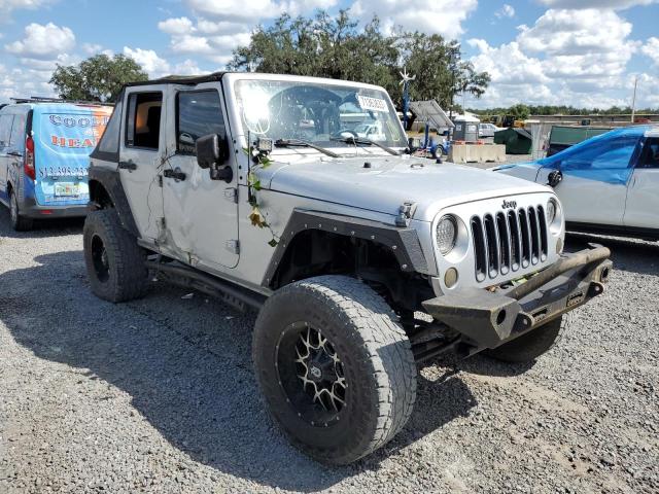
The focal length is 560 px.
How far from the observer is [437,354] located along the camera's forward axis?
10.8ft

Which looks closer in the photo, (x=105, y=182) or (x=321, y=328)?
(x=321, y=328)

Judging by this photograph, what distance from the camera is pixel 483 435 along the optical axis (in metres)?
3.32

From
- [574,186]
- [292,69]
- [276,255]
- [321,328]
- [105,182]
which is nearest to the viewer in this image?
[321,328]

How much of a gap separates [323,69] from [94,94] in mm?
18125

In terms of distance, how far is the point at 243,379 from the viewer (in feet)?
13.1

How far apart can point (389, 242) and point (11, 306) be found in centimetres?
445

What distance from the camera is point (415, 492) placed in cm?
281

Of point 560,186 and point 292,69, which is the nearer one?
point 560,186

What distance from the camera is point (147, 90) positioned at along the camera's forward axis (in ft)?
16.0

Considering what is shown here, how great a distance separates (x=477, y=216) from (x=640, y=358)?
2383 millimetres

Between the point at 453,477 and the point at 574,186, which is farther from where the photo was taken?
the point at 574,186

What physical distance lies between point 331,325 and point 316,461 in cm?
81

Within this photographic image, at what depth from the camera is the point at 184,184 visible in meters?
4.30

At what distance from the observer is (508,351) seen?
13.7 feet

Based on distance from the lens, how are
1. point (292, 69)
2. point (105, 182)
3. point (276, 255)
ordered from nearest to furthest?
1. point (276, 255)
2. point (105, 182)
3. point (292, 69)

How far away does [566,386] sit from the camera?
393cm

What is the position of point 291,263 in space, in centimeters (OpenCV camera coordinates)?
(-24, 11, 366)

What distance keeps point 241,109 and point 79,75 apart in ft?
150

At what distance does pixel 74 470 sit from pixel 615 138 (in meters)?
7.25

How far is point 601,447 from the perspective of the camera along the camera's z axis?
3205 millimetres

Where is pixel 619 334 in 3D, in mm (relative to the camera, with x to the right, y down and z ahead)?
(2494, 758, 4844)

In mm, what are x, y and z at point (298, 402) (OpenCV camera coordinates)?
(-176, 875, 3158)
